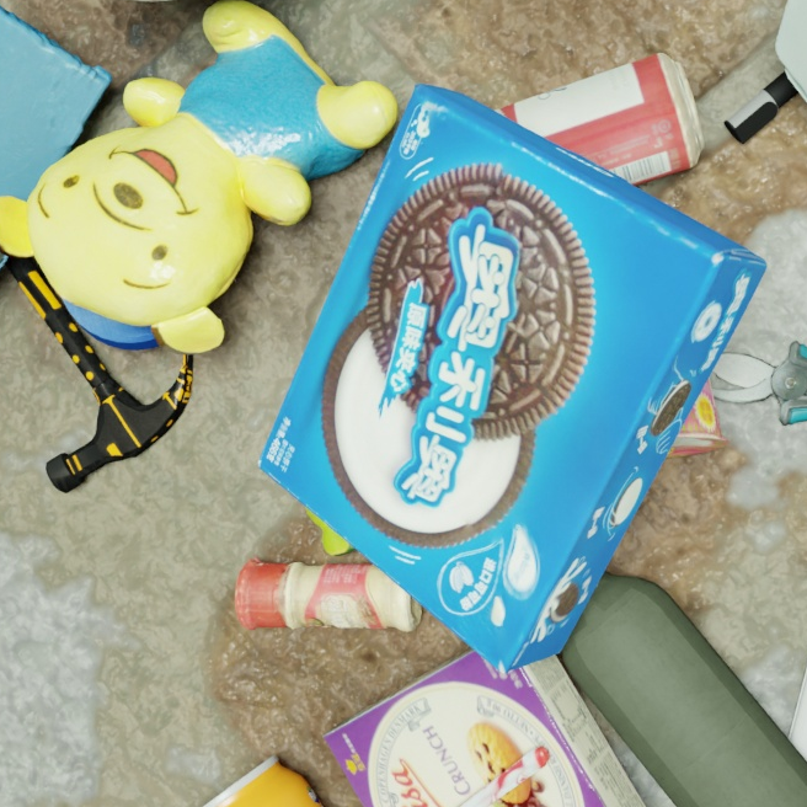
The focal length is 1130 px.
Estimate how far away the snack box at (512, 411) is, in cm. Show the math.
Endpoints: (602, 166), (386, 575)
Real size ≈ 23.9 cm
Size in pixels = √((602 − 386)² + (575 − 166)²) = 463 px
Distance from the camera = focal length × real size / size in pixels = 1130 × 23.9 / 463 = 58.3 cm
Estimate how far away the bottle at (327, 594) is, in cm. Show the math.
Endpoints: (234, 603), (420, 606)
Real size ≈ 11.1 cm
Size in pixels = √((420 − 234)² + (606 − 603)²) = 186 px
Distance from the camera = focal length × real size / size in pixels = 1130 × 11.1 / 186 = 67.4 cm
